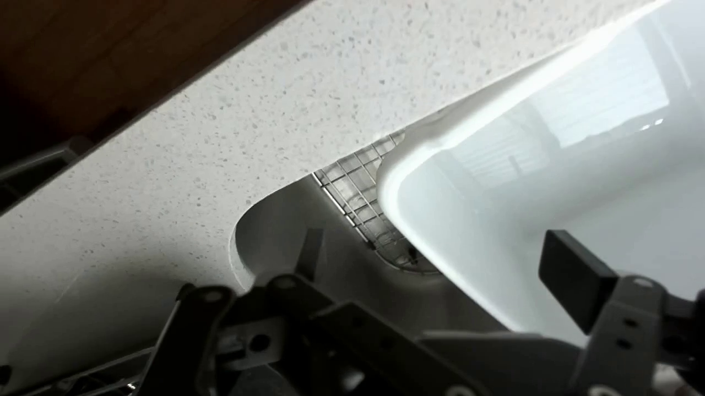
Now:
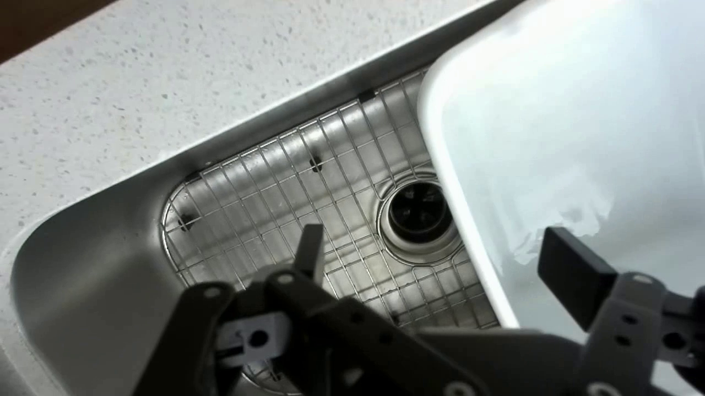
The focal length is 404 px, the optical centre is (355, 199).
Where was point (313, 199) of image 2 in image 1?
hidden
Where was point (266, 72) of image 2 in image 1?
[493, 38]
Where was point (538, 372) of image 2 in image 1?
on the gripper
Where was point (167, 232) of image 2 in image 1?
hidden
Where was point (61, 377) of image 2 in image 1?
hidden
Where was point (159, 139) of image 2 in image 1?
[367, 118]
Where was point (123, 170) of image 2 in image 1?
[329, 149]
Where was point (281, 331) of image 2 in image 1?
on the gripper
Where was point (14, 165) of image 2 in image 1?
[226, 152]
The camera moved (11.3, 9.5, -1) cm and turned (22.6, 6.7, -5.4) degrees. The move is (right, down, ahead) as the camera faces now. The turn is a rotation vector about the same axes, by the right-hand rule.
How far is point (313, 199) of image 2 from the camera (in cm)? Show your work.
Match in image 1: hidden, so can't triangulate
Depth by eye ≈ 57.0 cm
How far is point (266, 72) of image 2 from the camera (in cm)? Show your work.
Match in image 1: (493, 38)
Lens distortion: small
Without the rotation = (493, 38) rotated by (-22.6, -6.7, 5.4) degrees = (440, 217)
Shift in x = 440 − 266 = 174 px
Pixels from centre = 440 − 355 = 85 px
Depth = (focal length × move right − pixels from centre × move ahead) / shift = (404 × 11.3 − 85 × (-1)) / 174 = (4565.2 − (-85)) / 174 = 4650.2 / 174 = 26.7 cm
